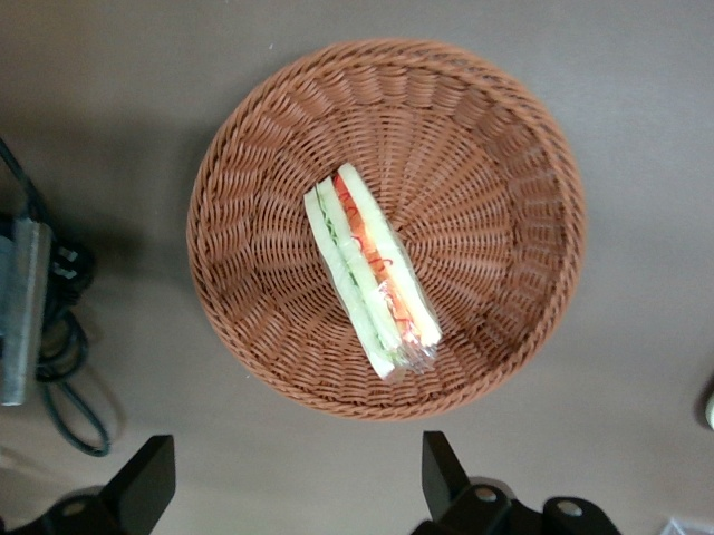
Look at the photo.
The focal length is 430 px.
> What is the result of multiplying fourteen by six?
Fourteen multiplied by six equals eighty-four.
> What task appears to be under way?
Picking or placing food
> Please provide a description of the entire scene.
A round, brown wicker basket rests on a plain grey surface, and a wrapped sandwich with white bread and red and green filling lies inside it. A metallic object and a coiled dark cable are visible at the left edge. Two black gripper fingers extend into view from the bottom.
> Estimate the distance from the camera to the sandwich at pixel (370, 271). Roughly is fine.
28 centimetres
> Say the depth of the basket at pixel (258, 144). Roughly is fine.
31 centimetres
